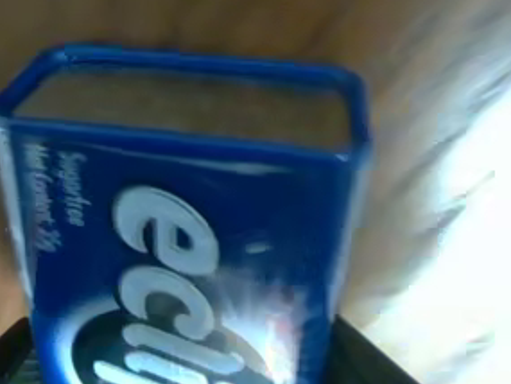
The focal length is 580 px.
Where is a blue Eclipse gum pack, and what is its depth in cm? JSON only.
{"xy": [181, 157], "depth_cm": 6.0}
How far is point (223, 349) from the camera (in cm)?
7.1
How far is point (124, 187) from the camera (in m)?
0.062
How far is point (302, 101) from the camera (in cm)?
6.6
